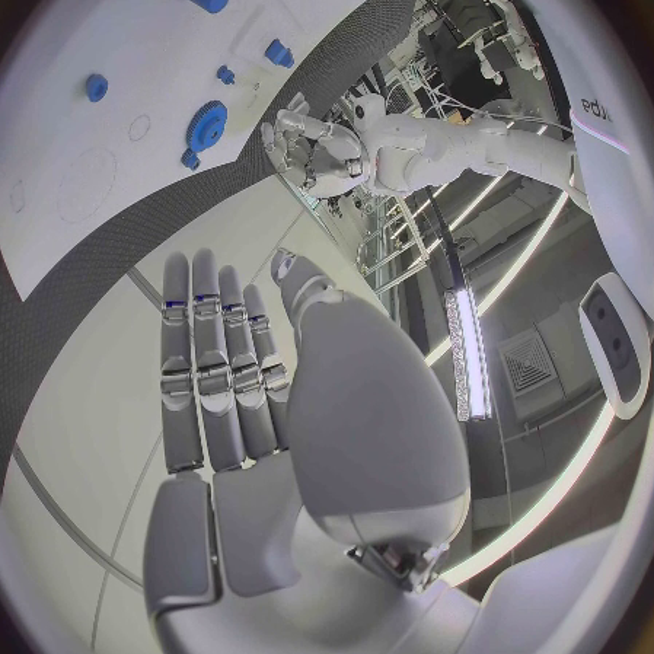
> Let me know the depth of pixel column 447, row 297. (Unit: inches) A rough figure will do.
25 inches
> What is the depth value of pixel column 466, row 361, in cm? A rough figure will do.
54 centimeters
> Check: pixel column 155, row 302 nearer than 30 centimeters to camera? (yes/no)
No
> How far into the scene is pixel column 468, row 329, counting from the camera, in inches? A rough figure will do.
22 inches
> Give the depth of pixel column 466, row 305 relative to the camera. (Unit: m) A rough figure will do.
0.58 meters
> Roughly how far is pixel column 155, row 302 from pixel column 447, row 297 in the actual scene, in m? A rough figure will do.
1.35 meters
